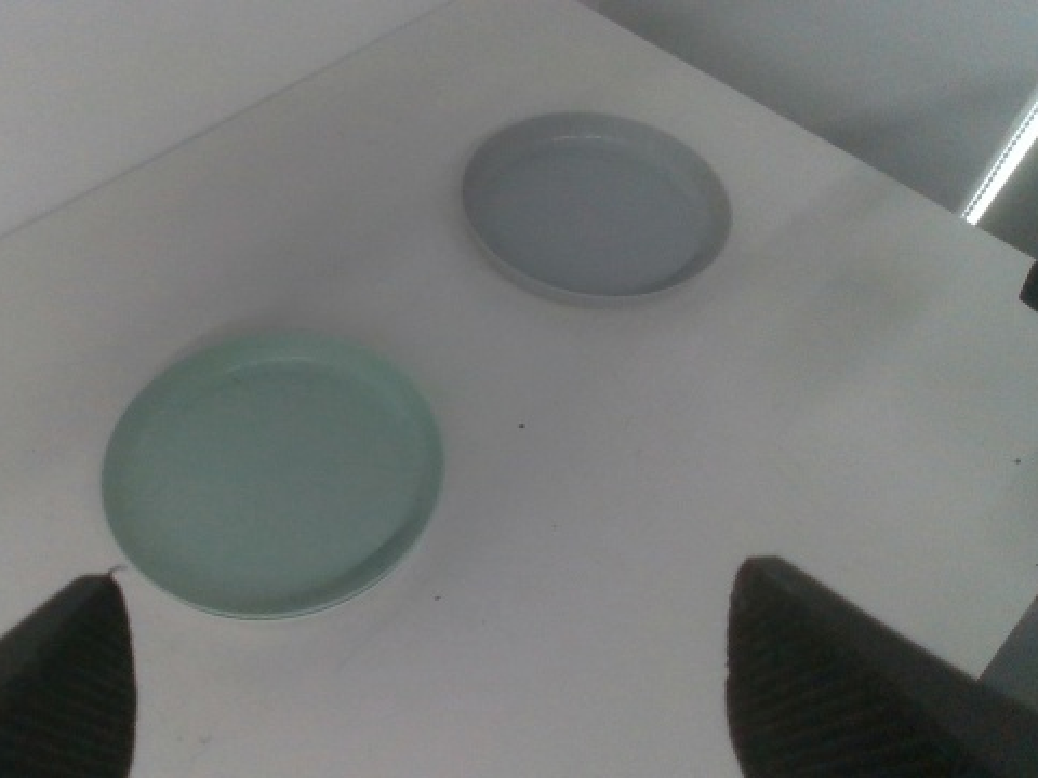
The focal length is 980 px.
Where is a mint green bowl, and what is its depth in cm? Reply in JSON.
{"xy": [271, 474], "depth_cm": 57.0}
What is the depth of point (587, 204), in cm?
69.2
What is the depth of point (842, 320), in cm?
63.7
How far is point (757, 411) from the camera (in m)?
0.595
